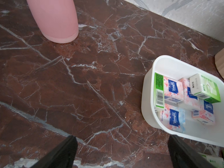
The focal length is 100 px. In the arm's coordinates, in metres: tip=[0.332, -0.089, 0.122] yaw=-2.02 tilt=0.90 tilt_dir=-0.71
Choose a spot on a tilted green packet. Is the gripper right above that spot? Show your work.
Tilted green packet: at (204, 88)
Where the gripper would land: (105, 133)
Error right in the picture ≈ 0.232 m
Error up in the picture ≈ 0.095 m
Picture right, in the arm's axes = (cos(yaw), sin(yaw)) = (cos(-2.02), sin(-2.02)) = (-0.434, -0.901)
Picture up, in the arm's axes = (-sin(yaw), cos(yaw)) = (0.901, -0.434)
Move = error right * picture right + error up * picture up = 0.232 * (-0.434, -0.901) + 0.095 * (0.901, -0.434) = (-0.015, -0.250) m
New position = tip + move = (0.332, -0.089) + (-0.015, -0.250) = (0.317, -0.339) m
Distance to move = sqrt((-0.015)^2 + (-0.250)^2) = 0.250 m
Lined up (within 0.02 m)? 0.250 >= 0.02, so no
